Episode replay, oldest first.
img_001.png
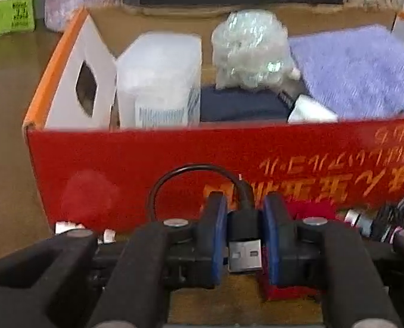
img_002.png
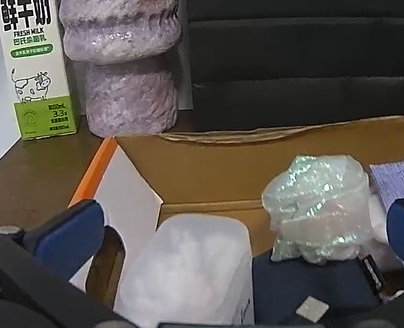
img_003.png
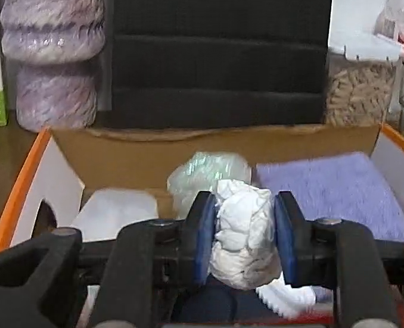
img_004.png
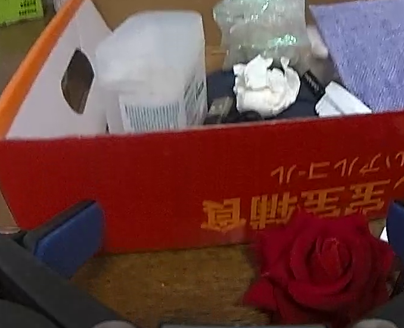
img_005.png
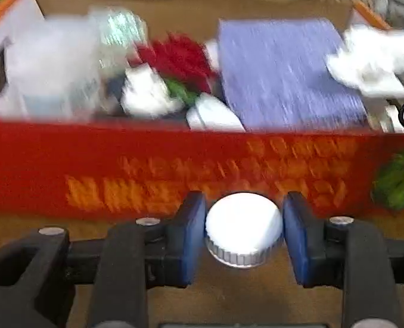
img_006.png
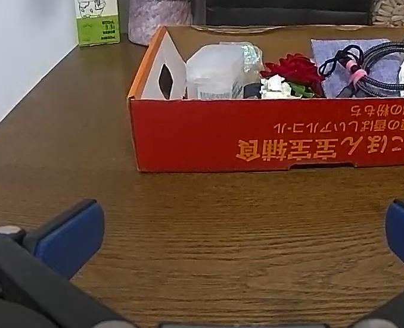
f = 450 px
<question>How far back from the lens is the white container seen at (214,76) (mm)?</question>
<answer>Approx. 384 millimeters.</answer>
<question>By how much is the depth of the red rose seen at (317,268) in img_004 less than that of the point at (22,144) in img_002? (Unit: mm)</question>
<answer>350 millimeters.</answer>
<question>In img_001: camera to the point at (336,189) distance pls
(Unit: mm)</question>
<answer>Approx. 247 millimeters.</answer>
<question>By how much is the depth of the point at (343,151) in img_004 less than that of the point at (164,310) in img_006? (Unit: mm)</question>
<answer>89 millimeters.</answer>
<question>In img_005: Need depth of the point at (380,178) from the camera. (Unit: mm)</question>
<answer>Approx. 240 millimeters.</answer>
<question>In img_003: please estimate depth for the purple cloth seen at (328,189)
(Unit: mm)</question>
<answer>Approx. 331 millimeters.</answer>
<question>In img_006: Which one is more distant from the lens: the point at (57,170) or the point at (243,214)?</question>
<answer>The point at (57,170).</answer>
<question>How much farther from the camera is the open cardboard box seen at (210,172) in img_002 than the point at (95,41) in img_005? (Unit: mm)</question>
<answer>79 millimeters.</answer>
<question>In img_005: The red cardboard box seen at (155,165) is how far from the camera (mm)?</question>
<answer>Approx. 221 millimeters.</answer>
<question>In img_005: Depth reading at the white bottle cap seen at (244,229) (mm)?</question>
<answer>Approx. 134 millimeters.</answer>
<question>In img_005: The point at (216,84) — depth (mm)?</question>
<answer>Approx. 316 millimeters.</answer>
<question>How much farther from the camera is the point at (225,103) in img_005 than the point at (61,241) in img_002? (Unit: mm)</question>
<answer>185 millimeters.</answer>
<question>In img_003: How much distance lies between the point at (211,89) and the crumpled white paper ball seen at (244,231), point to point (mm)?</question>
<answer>Approx. 400 millimeters.</answer>
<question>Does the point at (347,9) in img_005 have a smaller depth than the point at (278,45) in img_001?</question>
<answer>No.</answer>
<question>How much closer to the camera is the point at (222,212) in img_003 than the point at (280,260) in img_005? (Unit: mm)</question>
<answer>96 millimeters.</answer>
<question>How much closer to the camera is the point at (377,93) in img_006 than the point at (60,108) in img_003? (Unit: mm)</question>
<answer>123 millimeters.</answer>
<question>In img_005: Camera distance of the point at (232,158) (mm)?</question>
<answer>Approx. 221 millimeters.</answer>
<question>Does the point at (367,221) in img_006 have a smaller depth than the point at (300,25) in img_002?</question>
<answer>Yes.</answer>
